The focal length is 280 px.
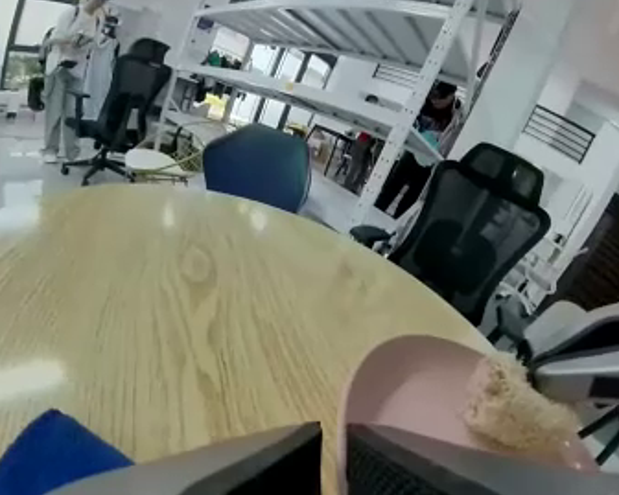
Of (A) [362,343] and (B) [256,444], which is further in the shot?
(A) [362,343]

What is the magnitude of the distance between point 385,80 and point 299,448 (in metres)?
6.983

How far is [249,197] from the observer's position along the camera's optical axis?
3.582 feet

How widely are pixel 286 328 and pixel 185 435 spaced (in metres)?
0.113

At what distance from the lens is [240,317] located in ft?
0.676

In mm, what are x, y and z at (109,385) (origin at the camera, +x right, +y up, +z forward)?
(-106, -68, 119)

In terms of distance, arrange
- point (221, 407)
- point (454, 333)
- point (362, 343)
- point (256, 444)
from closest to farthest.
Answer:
point (256, 444) < point (221, 407) < point (362, 343) < point (454, 333)

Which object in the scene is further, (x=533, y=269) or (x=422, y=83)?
(x=533, y=269)

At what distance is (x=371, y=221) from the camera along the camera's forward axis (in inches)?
50.16

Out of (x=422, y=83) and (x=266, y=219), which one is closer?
(x=266, y=219)

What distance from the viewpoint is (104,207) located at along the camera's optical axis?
275 millimetres

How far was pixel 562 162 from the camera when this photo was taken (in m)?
4.215

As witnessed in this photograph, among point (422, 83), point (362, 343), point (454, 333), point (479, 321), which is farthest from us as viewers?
point (479, 321)

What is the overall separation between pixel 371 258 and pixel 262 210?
188mm

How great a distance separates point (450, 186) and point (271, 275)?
3.547ft

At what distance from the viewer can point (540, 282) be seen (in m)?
2.015

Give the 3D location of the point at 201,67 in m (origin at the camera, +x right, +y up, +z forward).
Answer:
(-0.757, 1.269, 1.778)

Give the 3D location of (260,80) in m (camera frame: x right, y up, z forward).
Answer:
(-0.258, 0.863, 1.358)

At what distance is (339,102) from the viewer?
1.045 metres

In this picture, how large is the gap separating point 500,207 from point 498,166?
0.166 m

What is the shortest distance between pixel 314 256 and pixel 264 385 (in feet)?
0.707

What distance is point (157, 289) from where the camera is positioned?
19.8cm

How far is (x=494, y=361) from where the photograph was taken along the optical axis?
0.158 m
